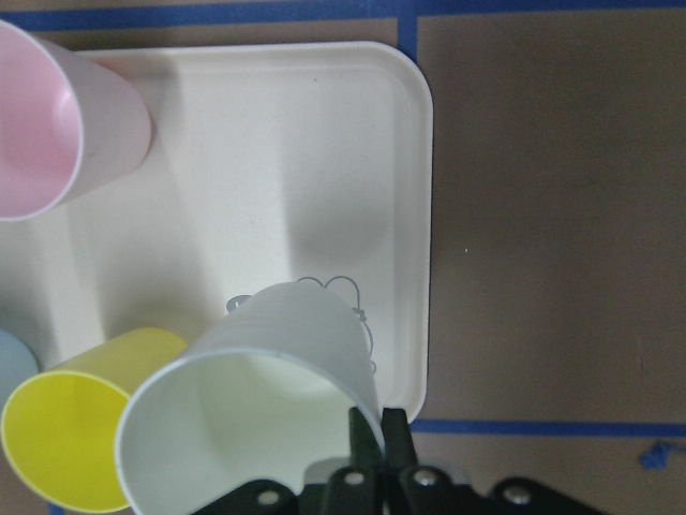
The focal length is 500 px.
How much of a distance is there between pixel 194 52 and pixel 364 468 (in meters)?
0.225

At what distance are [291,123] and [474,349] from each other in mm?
167

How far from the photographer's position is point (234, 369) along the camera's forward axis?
212 millimetres

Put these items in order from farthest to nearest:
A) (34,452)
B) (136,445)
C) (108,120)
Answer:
1. (34,452)
2. (108,120)
3. (136,445)

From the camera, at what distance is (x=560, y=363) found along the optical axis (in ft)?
0.966

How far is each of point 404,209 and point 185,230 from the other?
0.412 ft

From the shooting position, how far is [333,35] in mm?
256

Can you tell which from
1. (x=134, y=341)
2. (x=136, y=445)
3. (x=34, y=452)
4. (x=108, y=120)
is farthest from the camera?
(x=134, y=341)

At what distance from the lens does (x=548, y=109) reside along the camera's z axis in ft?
0.847

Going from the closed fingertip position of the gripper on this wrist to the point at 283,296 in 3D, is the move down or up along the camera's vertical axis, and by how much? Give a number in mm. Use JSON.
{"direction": "up", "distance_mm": 43}

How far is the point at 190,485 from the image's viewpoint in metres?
0.169

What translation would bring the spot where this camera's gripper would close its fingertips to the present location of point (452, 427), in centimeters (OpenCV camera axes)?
(5.4, 4.7, 15.0)

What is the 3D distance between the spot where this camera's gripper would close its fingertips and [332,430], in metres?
0.046

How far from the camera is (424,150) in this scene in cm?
26.4

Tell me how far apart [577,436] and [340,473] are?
246 mm

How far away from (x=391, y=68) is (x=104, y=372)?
202 mm

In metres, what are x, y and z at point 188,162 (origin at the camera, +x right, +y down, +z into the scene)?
(-0.087, -0.054, 0.276)

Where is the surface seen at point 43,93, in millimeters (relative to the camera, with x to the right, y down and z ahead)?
(-153, -84, 250)

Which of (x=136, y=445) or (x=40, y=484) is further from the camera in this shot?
(x=40, y=484)

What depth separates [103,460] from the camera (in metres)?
0.260

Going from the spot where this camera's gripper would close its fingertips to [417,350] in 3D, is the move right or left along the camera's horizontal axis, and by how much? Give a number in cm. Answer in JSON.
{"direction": "right", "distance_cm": 3.0}

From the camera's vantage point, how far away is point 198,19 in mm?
258

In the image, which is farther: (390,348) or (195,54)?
(390,348)

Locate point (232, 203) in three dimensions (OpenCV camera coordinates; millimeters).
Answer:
(-64, -32, 281)

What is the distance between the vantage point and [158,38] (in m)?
0.262

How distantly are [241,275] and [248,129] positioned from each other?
0.083 metres
